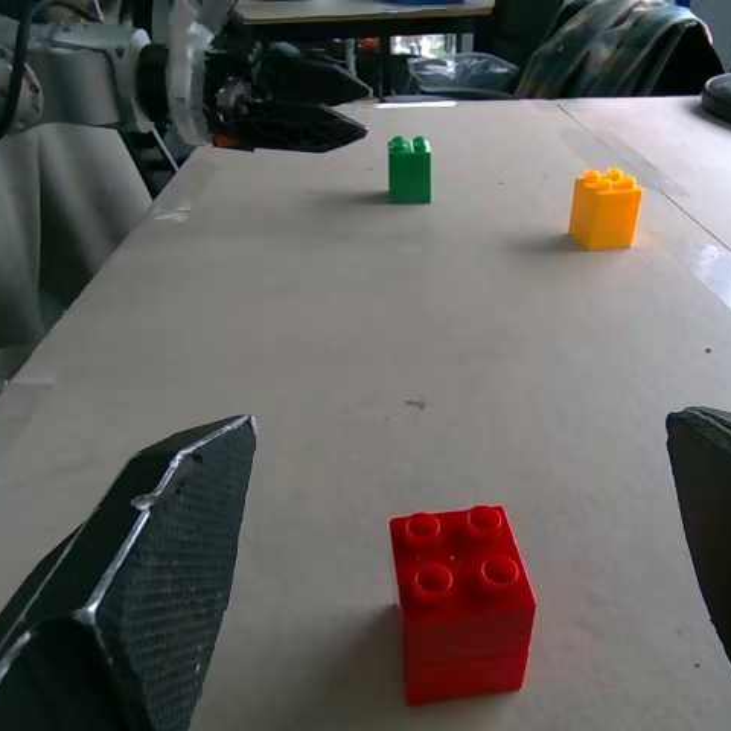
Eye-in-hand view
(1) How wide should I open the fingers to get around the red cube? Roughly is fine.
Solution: 3 cm.
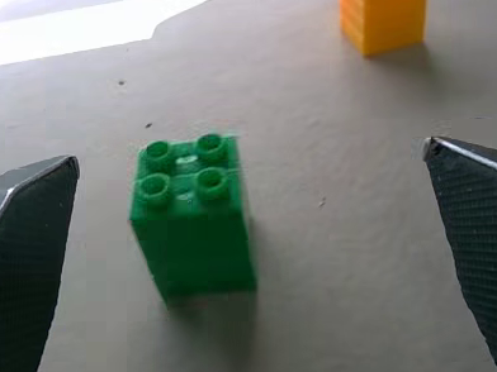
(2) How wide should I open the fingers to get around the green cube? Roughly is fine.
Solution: 3 cm.
